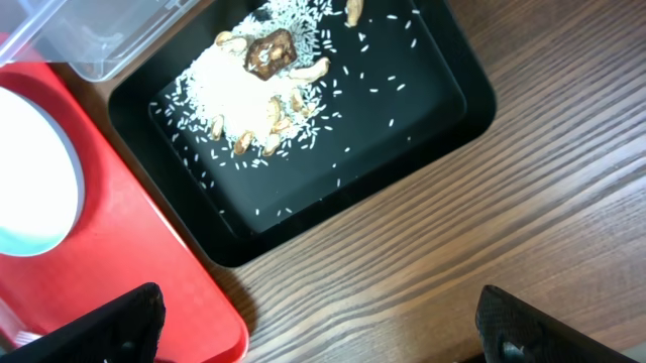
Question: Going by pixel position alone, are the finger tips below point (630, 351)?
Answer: No.

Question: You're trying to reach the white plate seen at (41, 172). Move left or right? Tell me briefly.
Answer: Left, as far as I can tell.

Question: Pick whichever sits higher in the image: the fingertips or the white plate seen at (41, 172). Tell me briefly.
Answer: In the image, the white plate seen at (41, 172) appears higher than the fingertips.

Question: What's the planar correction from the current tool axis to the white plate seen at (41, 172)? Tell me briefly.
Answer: Move the gripper 29.7 centimeters left and 6.4 centimeters down.

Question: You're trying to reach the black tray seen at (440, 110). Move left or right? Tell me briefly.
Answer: Right, as far as I can tell.

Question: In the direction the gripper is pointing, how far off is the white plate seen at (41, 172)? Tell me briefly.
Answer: Still 24.3 centimeters.

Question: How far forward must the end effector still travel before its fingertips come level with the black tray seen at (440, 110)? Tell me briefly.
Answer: The black tray seen at (440, 110): 19.6 centimeters.

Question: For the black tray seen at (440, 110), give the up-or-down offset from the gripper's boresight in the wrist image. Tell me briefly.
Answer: 1.2 centimeters up relative to the gripper axis.

